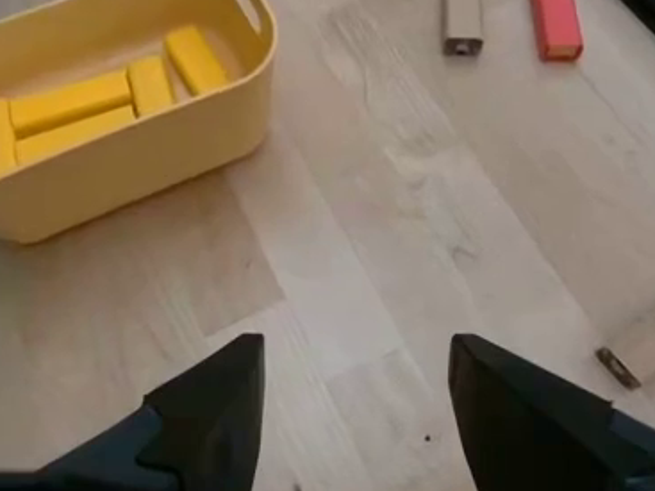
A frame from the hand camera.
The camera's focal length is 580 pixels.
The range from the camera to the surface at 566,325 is 30 cm.
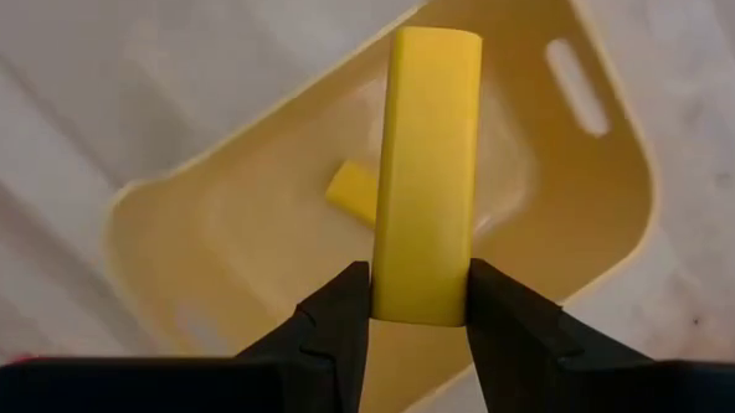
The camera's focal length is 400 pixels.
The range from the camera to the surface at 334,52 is 21 cm.
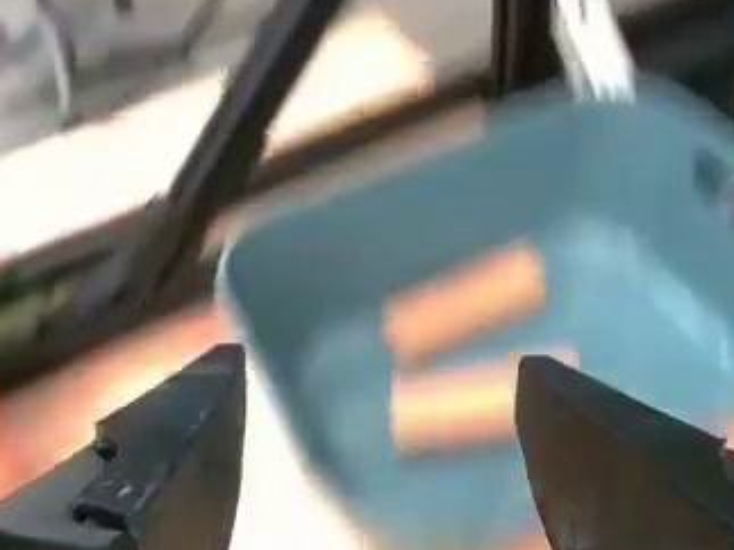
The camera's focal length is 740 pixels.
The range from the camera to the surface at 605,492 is 8 cm.
